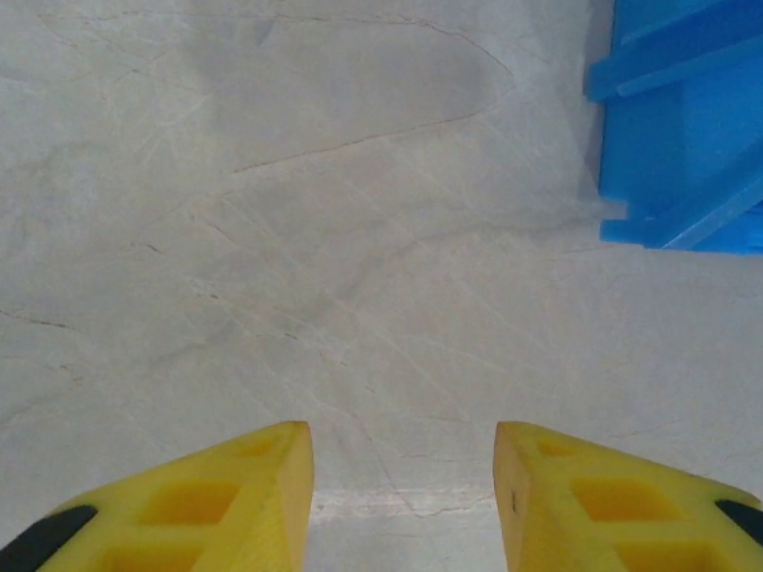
To reach the tray near (703, 128), the hand has to go right.
To line up on the tray near (703, 128), the camera view shows the gripper should go up.
